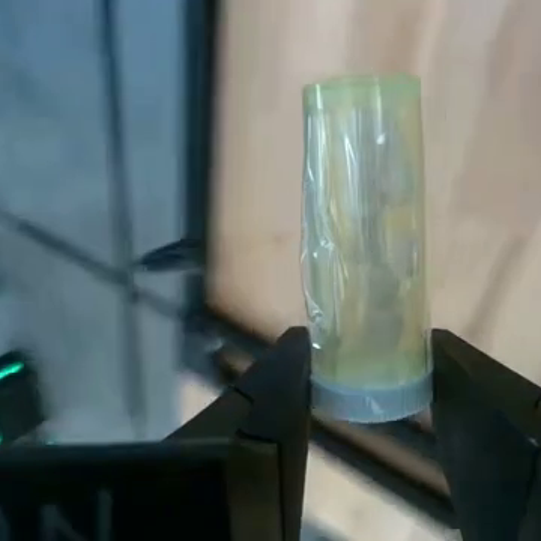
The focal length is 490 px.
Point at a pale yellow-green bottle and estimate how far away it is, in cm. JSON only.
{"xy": [365, 226], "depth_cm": 9.2}
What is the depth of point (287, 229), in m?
0.367
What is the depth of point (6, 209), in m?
2.318
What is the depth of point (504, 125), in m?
0.261
